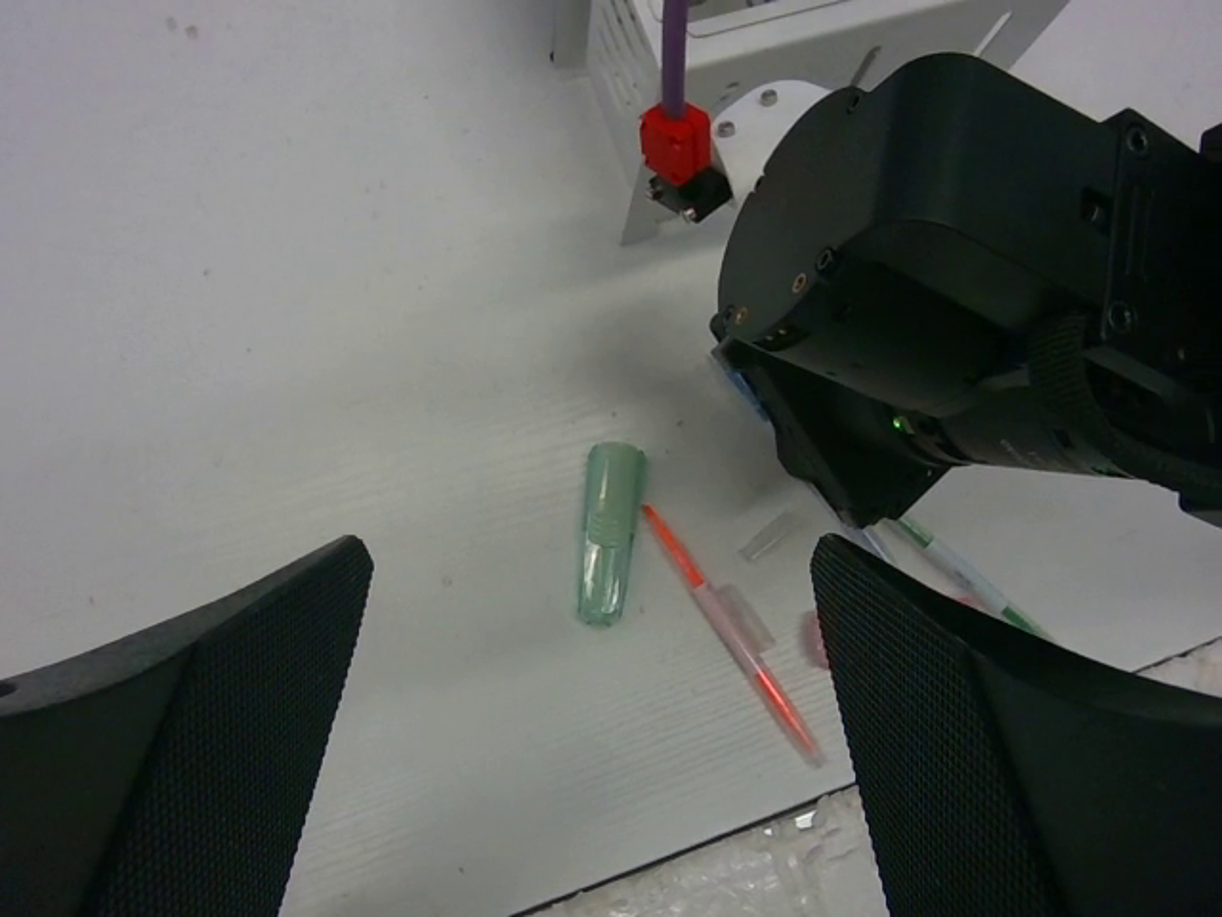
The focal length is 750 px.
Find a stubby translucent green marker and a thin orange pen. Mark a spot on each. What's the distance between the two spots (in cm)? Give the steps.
Stubby translucent green marker: at (617, 463), depth ≈ 34.9 cm
Thin orange pen: at (722, 621), depth ≈ 34.9 cm
Gap across the image ≈ 8.9 cm
Depth gap = 34.9 − 34.9 = 0.0 cm
Total distance = √(gap across the image² + depth gap²) = √(8.9² + 0.0²) = 8.9 cm
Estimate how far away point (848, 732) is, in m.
0.130
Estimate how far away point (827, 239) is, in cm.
13.9
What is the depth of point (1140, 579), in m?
0.382
